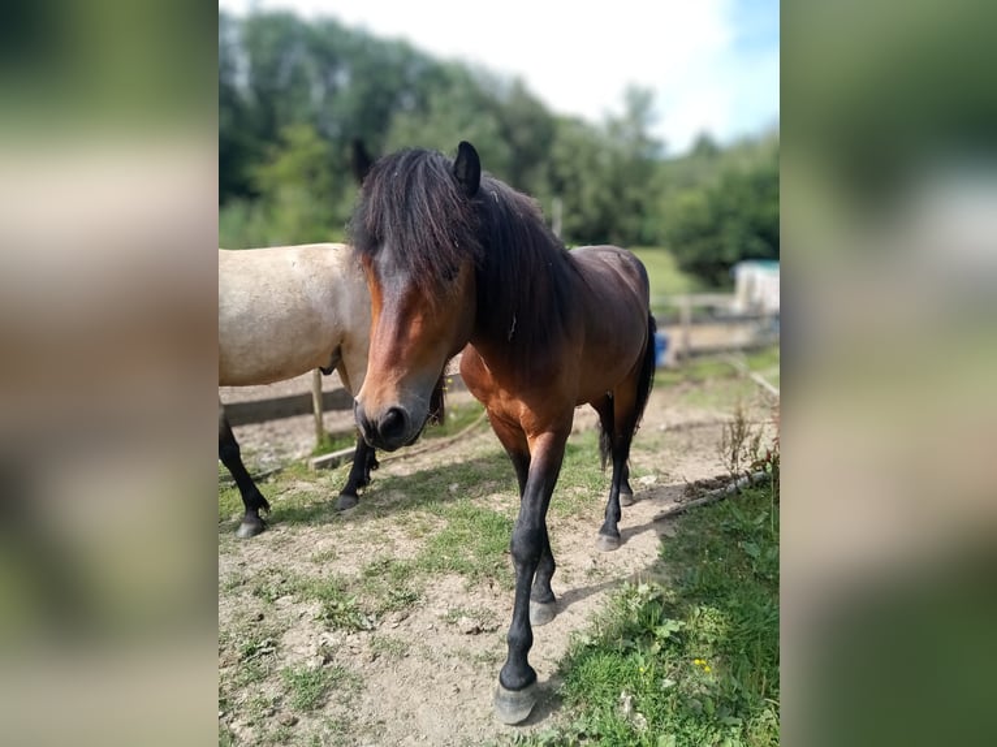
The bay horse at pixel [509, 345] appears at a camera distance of 160 centimeters.
